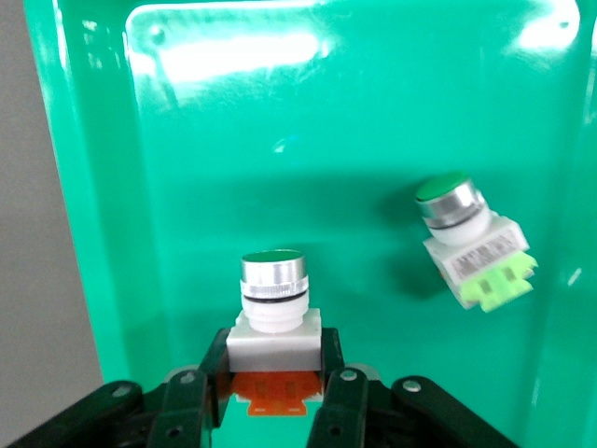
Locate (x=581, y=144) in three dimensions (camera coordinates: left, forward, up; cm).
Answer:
(-13.6, 17.3, 4.1)

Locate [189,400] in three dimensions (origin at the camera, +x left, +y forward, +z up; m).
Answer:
(0.032, 0.104, -0.050)

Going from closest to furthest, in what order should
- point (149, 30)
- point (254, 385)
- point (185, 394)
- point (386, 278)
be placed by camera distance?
point (185, 394) → point (254, 385) → point (149, 30) → point (386, 278)

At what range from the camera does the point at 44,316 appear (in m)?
0.206

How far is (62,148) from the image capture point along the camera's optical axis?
0.496 feet

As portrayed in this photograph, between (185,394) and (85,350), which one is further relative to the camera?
(85,350)

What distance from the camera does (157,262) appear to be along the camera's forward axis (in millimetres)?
193

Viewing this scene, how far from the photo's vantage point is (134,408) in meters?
0.107

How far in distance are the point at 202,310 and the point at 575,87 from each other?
8.55 inches

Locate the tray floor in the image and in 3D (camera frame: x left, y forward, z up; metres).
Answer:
[280, 140], at (0.010, 0.176, 0.043)

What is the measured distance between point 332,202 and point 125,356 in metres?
0.130

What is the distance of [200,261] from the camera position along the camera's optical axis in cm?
19.3

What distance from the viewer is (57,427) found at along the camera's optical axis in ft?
0.309

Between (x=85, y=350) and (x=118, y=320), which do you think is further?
(x=85, y=350)

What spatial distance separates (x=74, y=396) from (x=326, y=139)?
21.6cm

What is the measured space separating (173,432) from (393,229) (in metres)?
0.138

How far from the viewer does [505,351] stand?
20.7 centimetres

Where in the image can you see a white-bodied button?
(274, 308)

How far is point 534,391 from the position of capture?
212 mm
